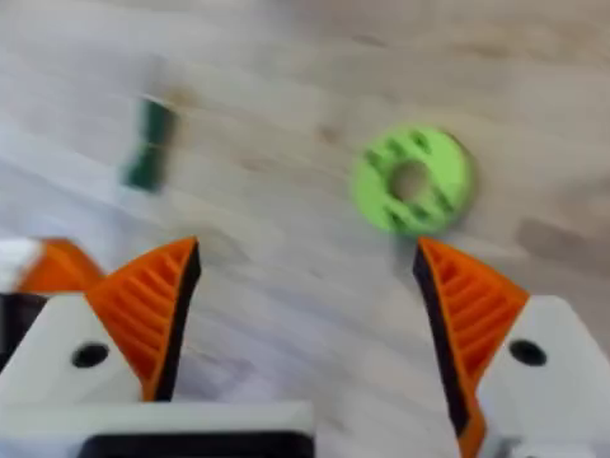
Camera-wise, the spot at pixel column 149, row 351 or the vegetable located at column 412, row 178, which is closer? Pretty sure it's the spot at pixel column 149, row 351.
The spot at pixel column 464, row 218 and the spot at pixel column 323, row 150: which of them is farther from the lens? the spot at pixel column 323, row 150
I'm wondering how far the spot at pixel column 149, row 351 is from the vegetable located at column 412, row 178. approx 28 centimetres
